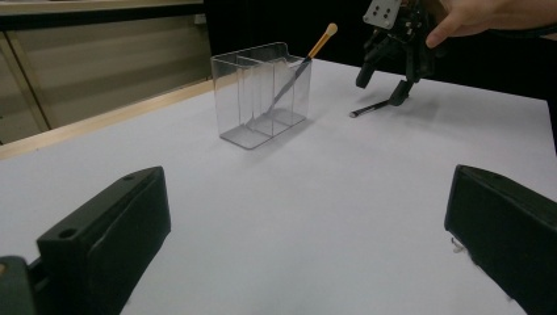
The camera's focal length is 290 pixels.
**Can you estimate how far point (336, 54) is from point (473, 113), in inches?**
That's roughly 26.9in.

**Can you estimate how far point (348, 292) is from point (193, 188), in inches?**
That's roughly 6.6in.

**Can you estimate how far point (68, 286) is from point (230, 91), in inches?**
That's roughly 11.3in.

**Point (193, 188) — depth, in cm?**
Approximately 27.9cm.

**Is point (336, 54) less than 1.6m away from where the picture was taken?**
Yes

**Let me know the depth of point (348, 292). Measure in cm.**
Maybe 18.9cm.

